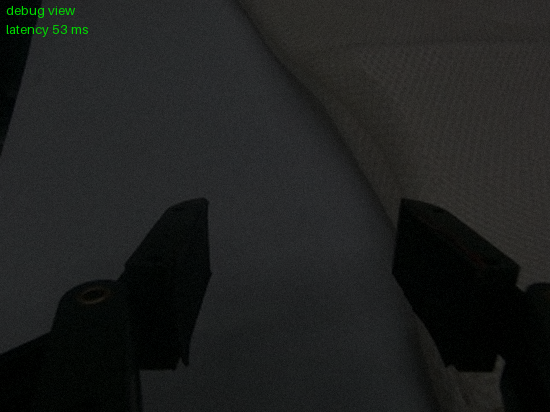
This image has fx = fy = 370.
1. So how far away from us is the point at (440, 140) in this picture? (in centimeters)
18.7 cm
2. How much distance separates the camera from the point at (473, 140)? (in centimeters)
19.0 cm
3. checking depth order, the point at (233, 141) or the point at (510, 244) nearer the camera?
the point at (510, 244)
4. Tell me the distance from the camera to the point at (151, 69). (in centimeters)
21.7 cm
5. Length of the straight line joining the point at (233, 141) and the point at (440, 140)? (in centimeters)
10.3 cm
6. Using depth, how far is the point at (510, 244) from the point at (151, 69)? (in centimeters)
20.3 cm
